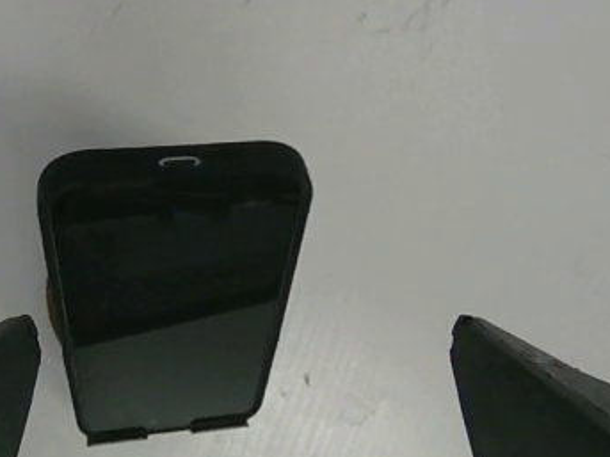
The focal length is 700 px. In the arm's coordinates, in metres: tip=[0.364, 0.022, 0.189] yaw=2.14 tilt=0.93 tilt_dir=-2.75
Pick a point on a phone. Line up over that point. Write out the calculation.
Phone: pixel (169, 242)
Spot straight below the gripper: (192, 312)
Offset right in the picture ≈ -0.010 m
Offset up in the picture ≈ 0.021 m
Picture right, in the arm's axes = (cos(yaw), sin(yaw)) = (cos(2.14), sin(2.14)) = (-0.539, 0.842)
Picture up, in the arm's axes = (-sin(yaw), cos(yaw)) = (-0.842, -0.539)
Move = offset right × picture right + offset up × picture up = -0.010 × (-0.539, 0.842) + 0.021 × (-0.842, -0.539) = (-0.012, -0.020) m
Target = tip + move = (0.364, 0.022) + (-0.012, -0.020) = (0.352, 0.002) m
Distance to move = √((-0.012)² + (-0.020)²) = 0.023 m
Lined up before the move (within 0.02 m)? 0.023 ≥ 0.02, so no
